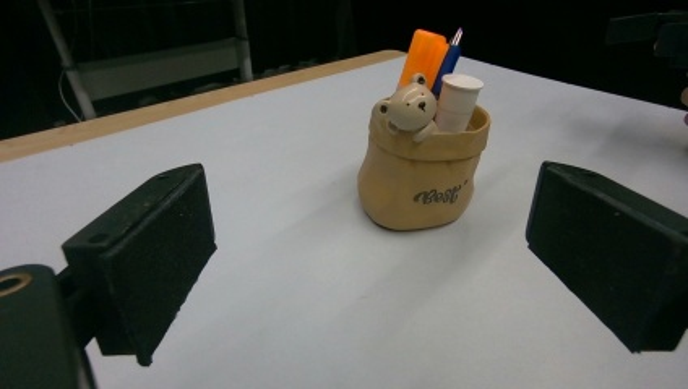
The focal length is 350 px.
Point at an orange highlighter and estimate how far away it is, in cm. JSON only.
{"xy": [429, 47], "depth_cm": 22.4}
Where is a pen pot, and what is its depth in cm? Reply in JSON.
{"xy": [416, 174], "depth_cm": 22.5}
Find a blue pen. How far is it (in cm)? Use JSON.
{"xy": [451, 54], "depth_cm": 24.2}
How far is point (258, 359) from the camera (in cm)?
17.6
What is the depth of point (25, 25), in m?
1.296
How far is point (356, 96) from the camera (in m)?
0.468
